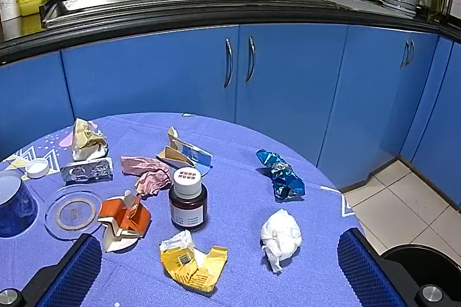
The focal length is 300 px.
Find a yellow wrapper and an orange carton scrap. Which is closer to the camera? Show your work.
Yellow wrapper: pixel (193, 263), depth ≈ 28.3 cm
Orange carton scrap: pixel (123, 217), depth ≈ 31.7 cm
Depths: 28.3 < 31.7
Answer: yellow wrapper
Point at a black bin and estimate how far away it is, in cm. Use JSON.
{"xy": [428, 270], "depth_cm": 38.0}
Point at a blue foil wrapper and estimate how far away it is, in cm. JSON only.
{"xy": [279, 176], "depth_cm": 39.3}
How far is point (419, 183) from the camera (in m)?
1.285
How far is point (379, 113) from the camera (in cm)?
103.7
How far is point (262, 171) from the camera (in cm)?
43.3
